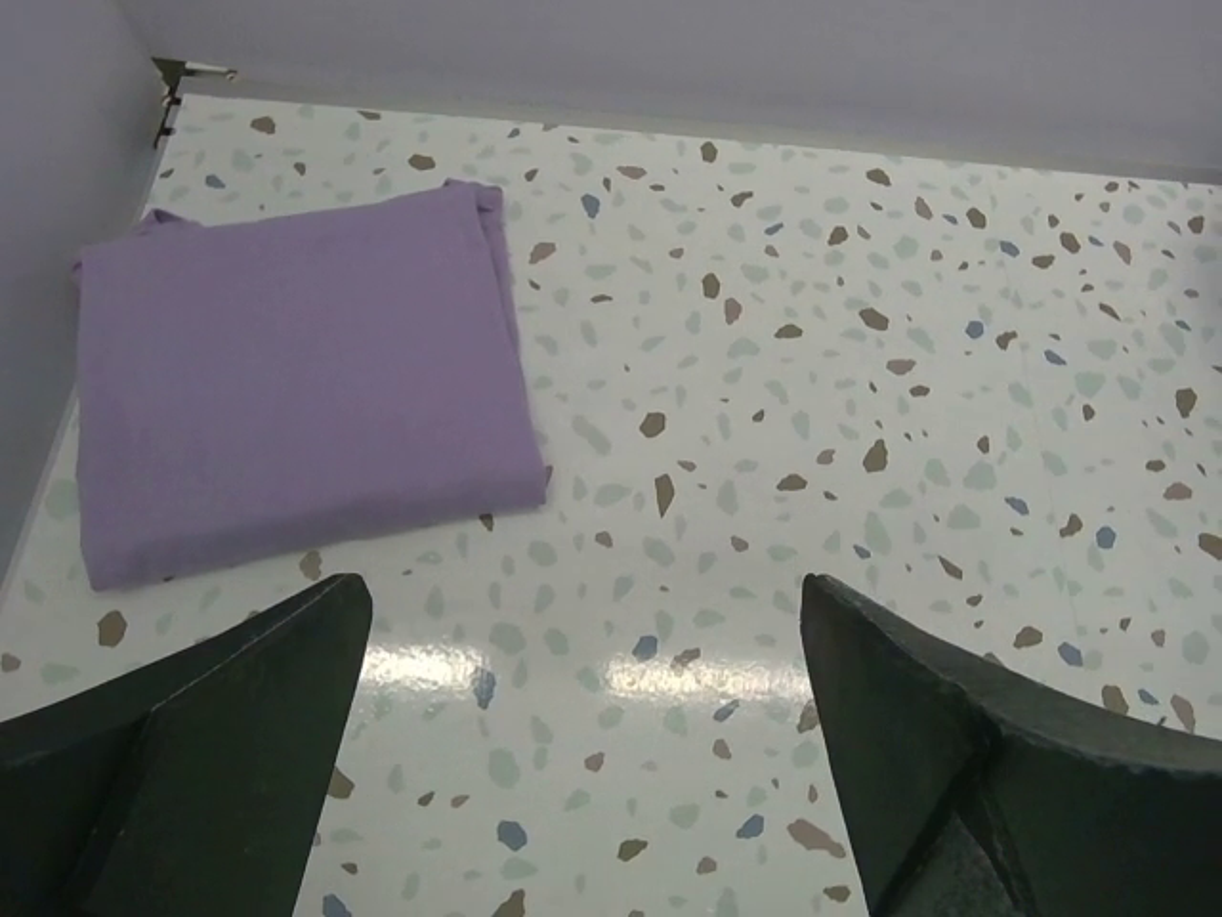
Set the gripper width for the cloth: how wide is it? Roughly is fine.
Answer:
0.24 meters
At what distance from the camera does the cloth appear? Roughly is fine.
Answer:
0.42 meters
